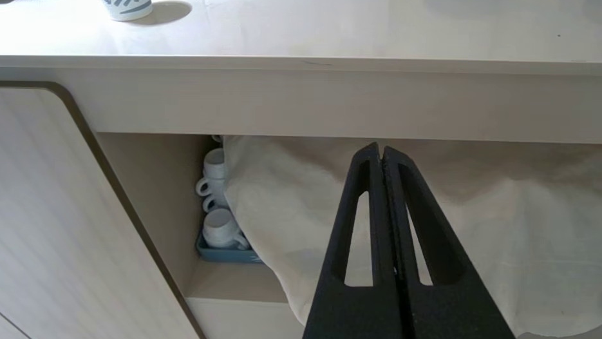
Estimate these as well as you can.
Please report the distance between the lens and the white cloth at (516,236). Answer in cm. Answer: 67.6 centimetres.
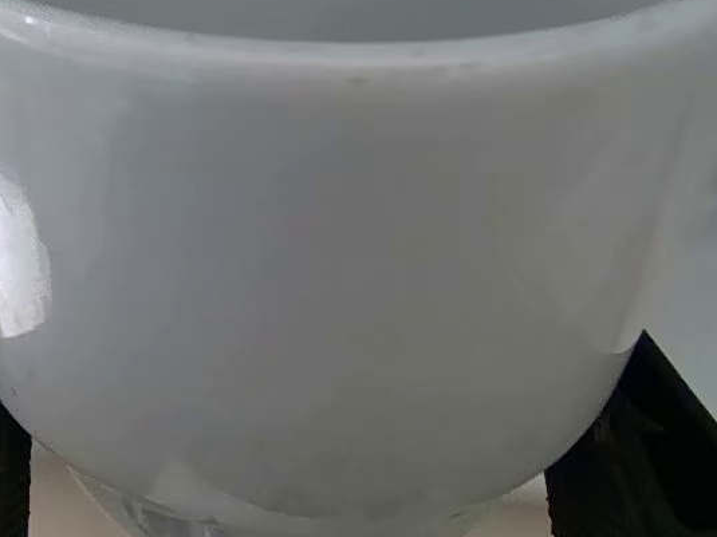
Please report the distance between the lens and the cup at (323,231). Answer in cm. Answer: 5.6 centimetres.
